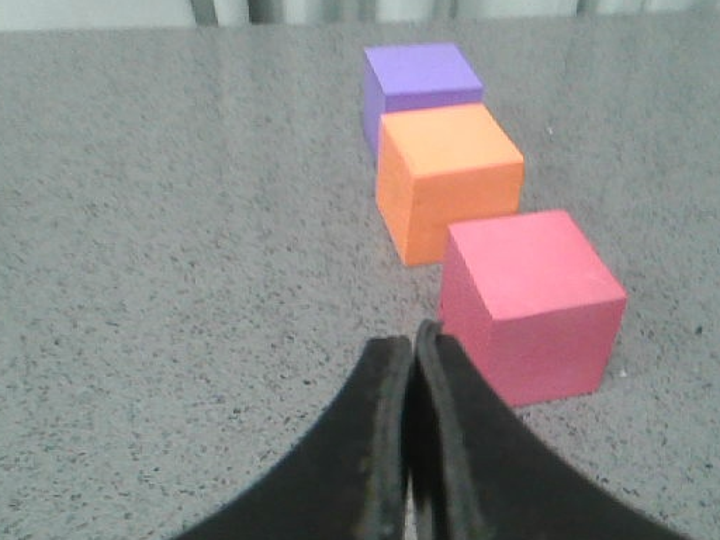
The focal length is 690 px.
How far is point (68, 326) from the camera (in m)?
0.326
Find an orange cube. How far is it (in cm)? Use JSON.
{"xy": [452, 168], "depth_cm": 34.1}
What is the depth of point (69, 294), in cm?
34.2
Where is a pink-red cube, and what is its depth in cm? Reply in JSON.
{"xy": [532, 303], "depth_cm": 27.1}
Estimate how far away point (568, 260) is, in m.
0.291
